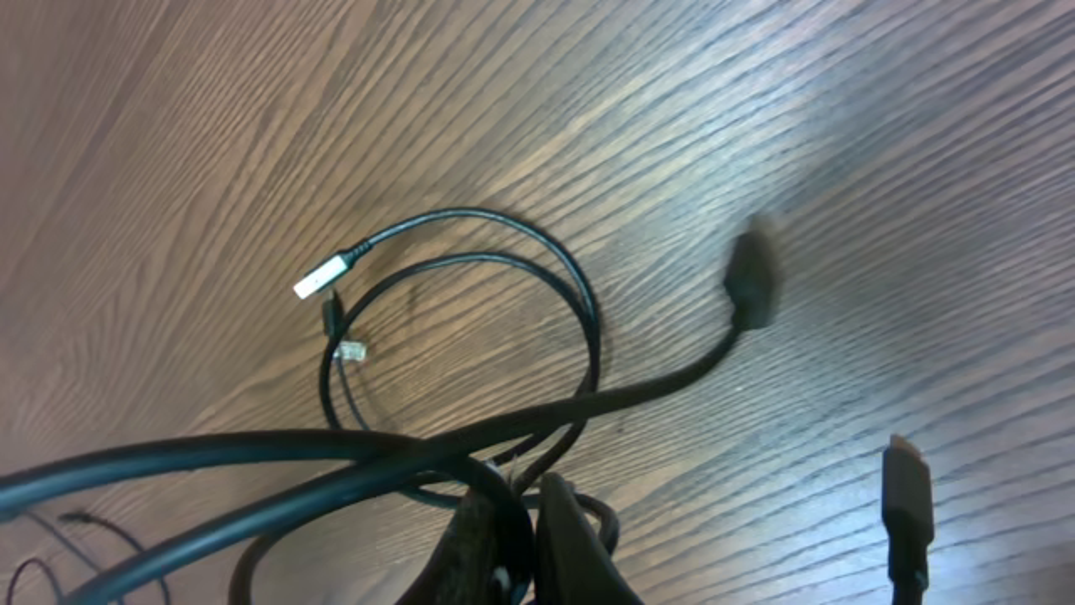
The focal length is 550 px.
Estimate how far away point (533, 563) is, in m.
0.079
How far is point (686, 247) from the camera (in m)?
0.240
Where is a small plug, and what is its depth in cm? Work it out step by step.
Location: (751, 278)
Opposite edges: (744, 233), (759, 327)
Size in pixels = sqrt((759 - 744)^2 + (327 - 233)^2) = 95 px
True size: about 4.1 cm
Distance = focal length * true size / size in pixels = 550 * 4.1 / 95 = 23.7 cm
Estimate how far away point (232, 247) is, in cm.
36.0
